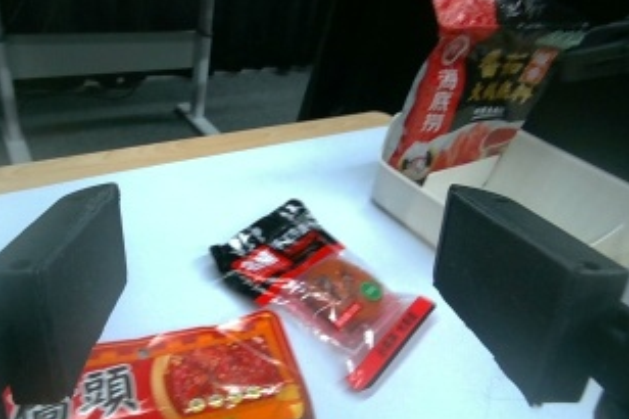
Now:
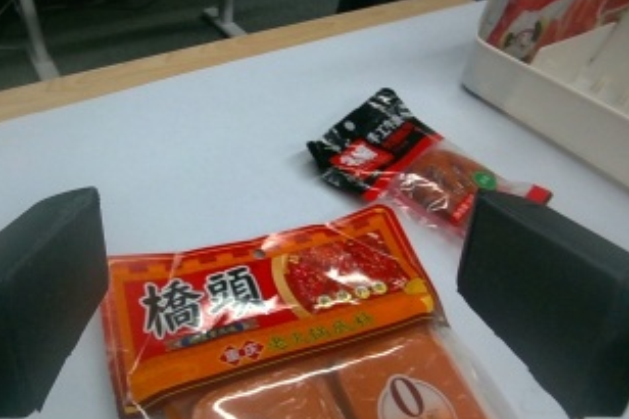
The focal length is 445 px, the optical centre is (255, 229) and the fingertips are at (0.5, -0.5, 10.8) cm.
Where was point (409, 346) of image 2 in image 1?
out of view
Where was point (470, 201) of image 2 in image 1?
[353, 310]
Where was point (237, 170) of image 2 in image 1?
[143, 269]
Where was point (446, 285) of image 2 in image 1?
[323, 392]
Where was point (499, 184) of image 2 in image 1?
[385, 295]
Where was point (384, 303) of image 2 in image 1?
[255, 409]
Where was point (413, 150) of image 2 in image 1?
[311, 258]
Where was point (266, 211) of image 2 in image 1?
[161, 310]
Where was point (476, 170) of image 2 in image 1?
[365, 281]
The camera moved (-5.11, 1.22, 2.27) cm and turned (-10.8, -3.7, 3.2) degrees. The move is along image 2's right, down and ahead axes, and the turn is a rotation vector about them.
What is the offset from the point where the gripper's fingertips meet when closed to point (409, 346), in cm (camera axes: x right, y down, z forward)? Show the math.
Match in image 1: out of view, so can't triangulate
Estimated depth ≈ 22.4 cm
Right of the camera = (x − centre x) × depth / focal length = (409 − 255) × 22.4 / 445 = 7.8 cm
Down from the camera = (y − centre y) × depth / focal length = (346 − 229) × 22.4 / 445 = 5.9 cm
From the fingertips = (right, down, depth) − fingertips = (7.8, 5.9, 22.4) − (0.5, -0.5, 10.8) = (7.3, 6.4, 11.6) cm
If I closed now, would that point be between the fingertips? no
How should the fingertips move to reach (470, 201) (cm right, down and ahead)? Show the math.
Match in image 1: (353, 310)
Lens distortion: small
Corrected for the turn = (353, 310) rotated by (10.8, 3.7, -3.2) degrees = (384, 220)
Parallax in x = 384 − 470 = -86 px
Pixels from centre = 384 − 255 = 129 px
Depth = (focal length × move right − pixels from centre × move ahead) / parallax = (445 × (-5.11) − 129 × 2.27) / (-86) = (-2273.95 − 292.83) / (-86) = -2566.78 / (-86) = 29.8 cm
Right of the camera = (x − centre x) × depth / focal length = (470 − 255) × 29.8 / 445 = 14.4 cm
Down from the camera = (y − centre y) × depth / focal length = (201 − 229) × 29.8 / 445 = -1.9 cm
From the fingertips = (right, down, depth) − fingertips = (14.4, -1.9, 29.8) − (0.5, -0.5, 10.8) = (13.9, -1.4, 19.0) cm
If I closed now, would that point be between the fingertips? no
